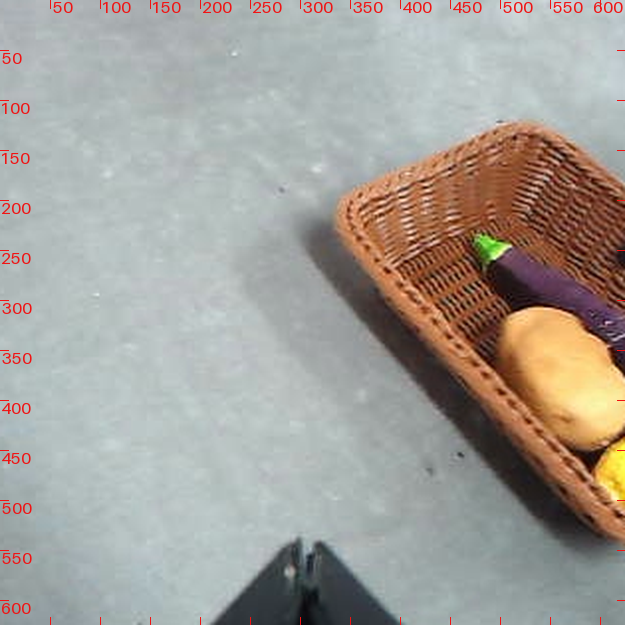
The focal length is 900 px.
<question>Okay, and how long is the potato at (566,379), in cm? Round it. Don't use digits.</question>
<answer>Ten centimetres.</answer>
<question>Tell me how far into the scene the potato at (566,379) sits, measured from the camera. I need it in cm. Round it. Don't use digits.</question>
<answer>Fifty-one centimetres.</answer>
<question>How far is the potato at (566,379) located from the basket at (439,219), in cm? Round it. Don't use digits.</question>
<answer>Sixteen centimetres.</answer>
